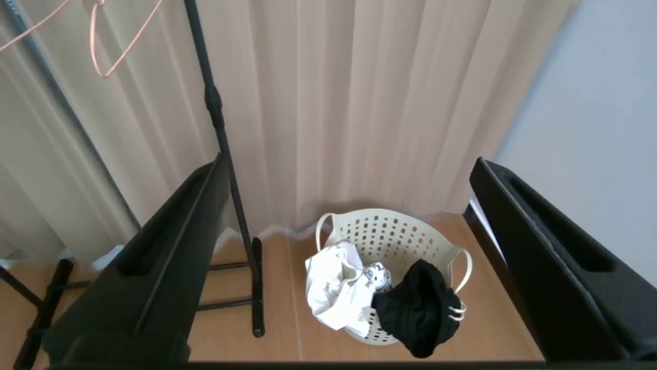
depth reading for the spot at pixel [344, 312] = 35 in
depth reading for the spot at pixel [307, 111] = 41 in
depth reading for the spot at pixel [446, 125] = 47 in
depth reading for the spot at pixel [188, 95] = 38 in
